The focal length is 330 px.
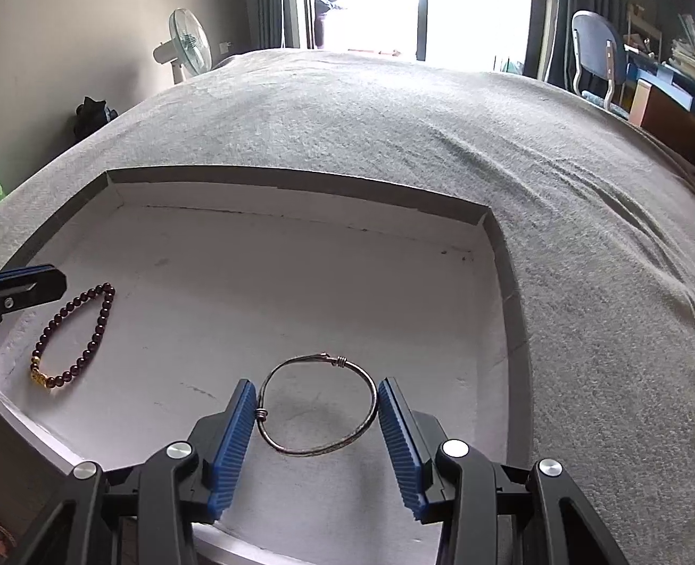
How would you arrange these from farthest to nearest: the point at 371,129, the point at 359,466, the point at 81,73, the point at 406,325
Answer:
the point at 81,73 → the point at 371,129 → the point at 406,325 → the point at 359,466

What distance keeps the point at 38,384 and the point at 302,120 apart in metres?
0.36

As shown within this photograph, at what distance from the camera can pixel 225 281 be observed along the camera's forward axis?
0.571 feet

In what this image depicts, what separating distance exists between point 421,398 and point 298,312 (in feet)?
0.24

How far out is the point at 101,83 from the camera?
985 millimetres

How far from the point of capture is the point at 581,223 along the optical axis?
237 mm

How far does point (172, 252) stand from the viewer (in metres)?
0.19

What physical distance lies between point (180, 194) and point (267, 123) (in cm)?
18.2

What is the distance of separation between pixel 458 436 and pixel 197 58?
1.81 m

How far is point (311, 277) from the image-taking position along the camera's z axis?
0.584 feet

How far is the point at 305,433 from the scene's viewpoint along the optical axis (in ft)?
0.39

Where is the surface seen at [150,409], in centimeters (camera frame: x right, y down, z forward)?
(-8.7, 5.6, 11.9)

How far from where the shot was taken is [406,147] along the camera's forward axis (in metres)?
0.31

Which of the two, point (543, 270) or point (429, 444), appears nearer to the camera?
point (429, 444)

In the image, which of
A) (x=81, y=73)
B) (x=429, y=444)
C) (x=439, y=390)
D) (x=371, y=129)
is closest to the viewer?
(x=429, y=444)

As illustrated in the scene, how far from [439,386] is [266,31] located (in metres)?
2.48

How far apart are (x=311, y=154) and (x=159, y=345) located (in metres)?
0.22

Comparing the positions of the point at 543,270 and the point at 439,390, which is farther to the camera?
the point at 543,270

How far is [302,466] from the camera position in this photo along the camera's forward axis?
11.1 cm

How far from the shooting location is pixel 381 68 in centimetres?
59.0

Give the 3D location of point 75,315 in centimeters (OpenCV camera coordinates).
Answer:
(-16.2, 1.7, 14.6)

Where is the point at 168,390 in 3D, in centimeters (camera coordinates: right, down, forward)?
(-8.1, 4.8, 12.7)

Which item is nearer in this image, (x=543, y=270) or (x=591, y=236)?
(x=543, y=270)
